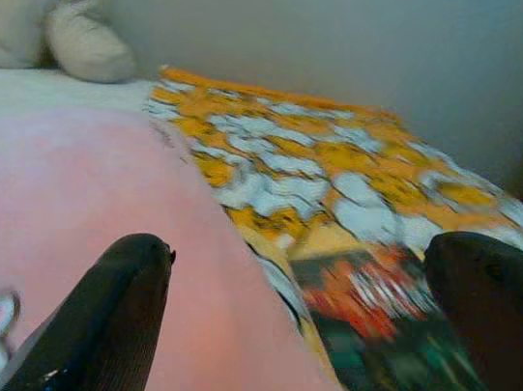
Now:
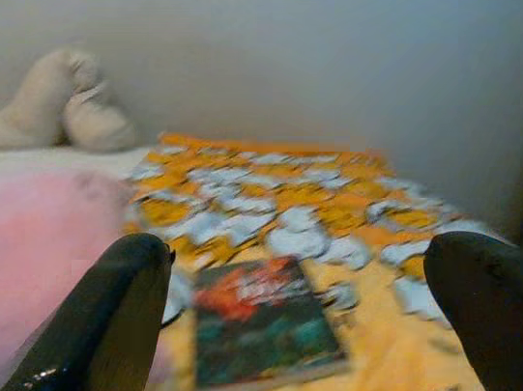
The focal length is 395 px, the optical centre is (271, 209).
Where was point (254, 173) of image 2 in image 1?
[280, 125]
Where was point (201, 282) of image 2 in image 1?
[302, 276]
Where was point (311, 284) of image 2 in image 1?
hidden
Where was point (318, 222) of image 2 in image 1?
[379, 194]
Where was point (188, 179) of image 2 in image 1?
[213, 125]
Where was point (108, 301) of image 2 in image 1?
on the gripper
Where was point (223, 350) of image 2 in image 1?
[383, 385]
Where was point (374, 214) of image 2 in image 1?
[429, 189]
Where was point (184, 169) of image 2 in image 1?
[203, 112]
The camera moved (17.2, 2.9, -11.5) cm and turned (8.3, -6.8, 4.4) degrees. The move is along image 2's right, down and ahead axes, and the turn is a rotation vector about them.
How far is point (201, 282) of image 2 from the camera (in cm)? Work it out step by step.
In image 1: (302, 276)
Lens distortion: small
Corrected for the turn = (302, 276) rotated by (-8.3, 6.8, -4.4) degrees = (360, 334)
Shift in x = 360 - 201 = 159 px
Pixels from centre = 360 - 271 = 89 px
Depth = (focal length × move right - pixels from centre × move ahead) / shift = (395 × 17.2 - 89 × (-11.5)) / 159 = (6794 - (-1023.5)) / 159 = 7817.5 / 159 = 49.2 cm
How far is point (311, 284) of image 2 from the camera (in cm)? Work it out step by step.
In image 1: hidden, so can't triangulate
Estimated depth ≈ 45.8 cm
